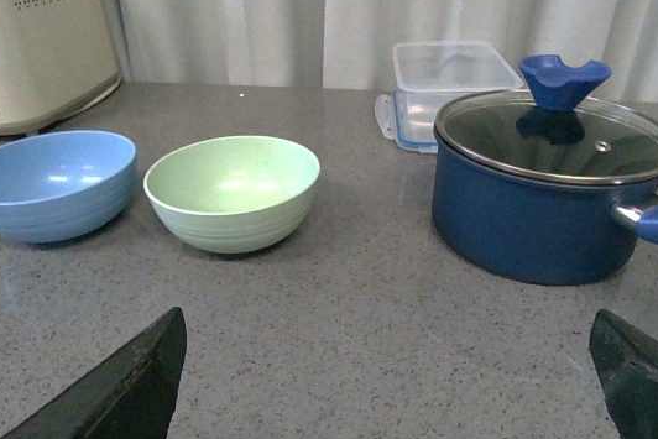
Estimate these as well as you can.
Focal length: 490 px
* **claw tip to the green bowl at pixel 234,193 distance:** 34 centimeters
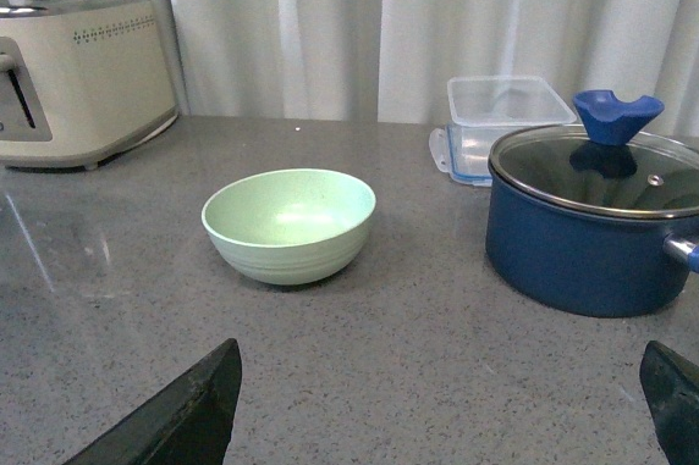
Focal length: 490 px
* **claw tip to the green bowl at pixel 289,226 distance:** 34 centimeters
